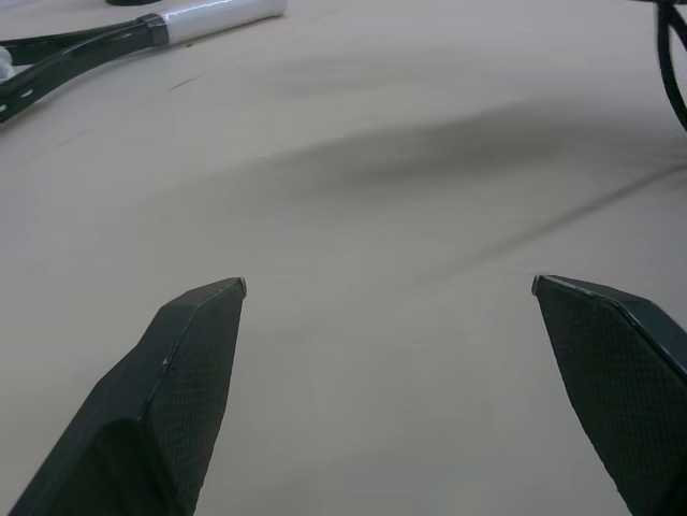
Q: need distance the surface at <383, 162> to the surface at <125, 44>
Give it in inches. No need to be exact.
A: 13 in
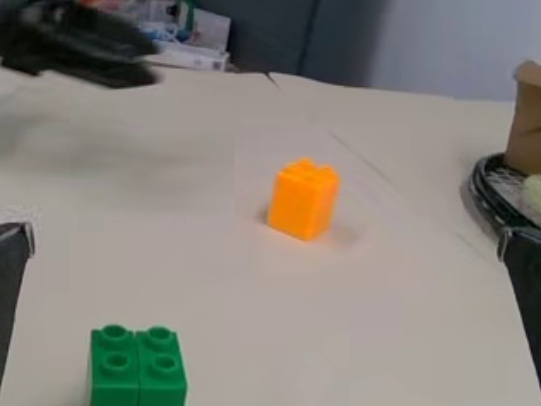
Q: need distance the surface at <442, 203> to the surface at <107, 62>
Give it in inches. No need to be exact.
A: 11 in
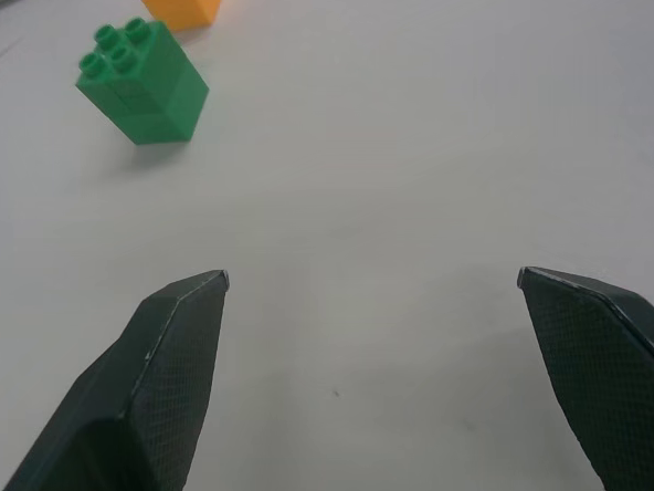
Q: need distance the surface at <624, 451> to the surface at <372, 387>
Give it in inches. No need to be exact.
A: 2 in
